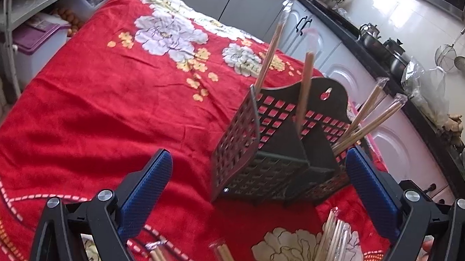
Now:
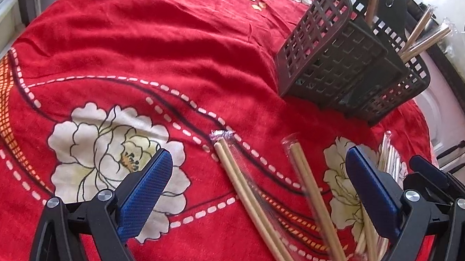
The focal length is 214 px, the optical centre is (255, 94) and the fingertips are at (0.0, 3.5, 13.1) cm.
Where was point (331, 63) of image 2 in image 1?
[252, 178]
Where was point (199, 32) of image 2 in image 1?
[134, 146]
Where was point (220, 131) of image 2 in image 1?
[154, 242]
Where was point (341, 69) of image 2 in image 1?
[265, 180]
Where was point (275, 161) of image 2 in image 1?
out of view
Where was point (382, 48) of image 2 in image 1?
[302, 162]
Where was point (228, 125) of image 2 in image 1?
[161, 235]
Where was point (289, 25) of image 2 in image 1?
[229, 114]
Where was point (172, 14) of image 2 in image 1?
[111, 125]
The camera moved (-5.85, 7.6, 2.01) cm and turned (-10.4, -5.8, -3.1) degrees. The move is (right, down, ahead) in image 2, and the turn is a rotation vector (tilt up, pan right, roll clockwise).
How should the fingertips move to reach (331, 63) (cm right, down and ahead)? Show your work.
Same point in image 1: (252, 178)
Lens distortion: too large to triangulate
Estimated depth ≈ 19.3 cm
Right of the camera ≈ 7.2 cm
Down from the camera ≈ -2.9 cm
Offset = (right, down, depth) − fingertips = (7.2, -2.9, 19.3) − (0.0, 3.5, 13.1) = (7.2, -6.4, 6.2) cm
Would the fingertips close on that exact spot? no
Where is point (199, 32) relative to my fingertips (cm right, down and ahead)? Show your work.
Same point in image 1: (134, 146)
Lens distortion: too large to triangulate
Estimated depth ≈ 20.6 cm
Right of the camera ≈ -5.7 cm
Down from the camera ≈ -6.3 cm
Offset = (right, down, depth) − fingertips = (-5.7, -6.3, 20.6) − (0.0, 3.5, 13.1) = (-5.7, -9.8, 7.5) cm
Would the fingertips close on that exact spot? no
